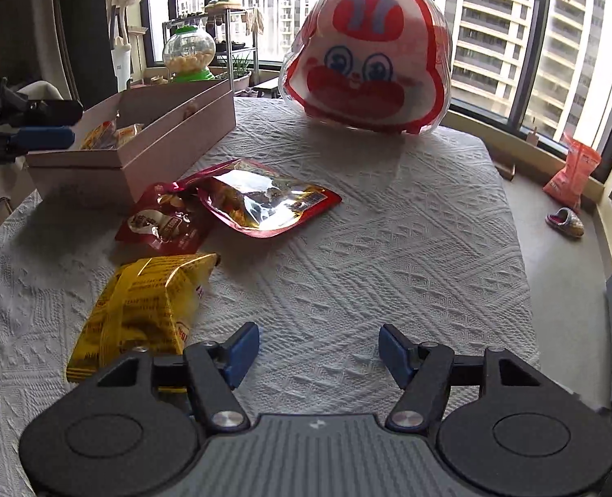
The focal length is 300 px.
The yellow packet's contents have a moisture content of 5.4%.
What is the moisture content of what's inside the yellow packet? The moisture content of what's inside the yellow packet is 5.4%.
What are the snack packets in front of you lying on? A table with a textured white cloth
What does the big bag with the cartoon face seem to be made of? It seems to be made of clear, printed plastic.
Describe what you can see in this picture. Your black gripper is open over a cloth-covered table with a yellow packet, shiny red packets, an open box and a large bag with a cartoon face, with windows and tall buildings behind.
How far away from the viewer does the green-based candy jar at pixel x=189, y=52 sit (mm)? 361 mm
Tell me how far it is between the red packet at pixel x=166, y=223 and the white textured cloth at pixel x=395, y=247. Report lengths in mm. 165 mm
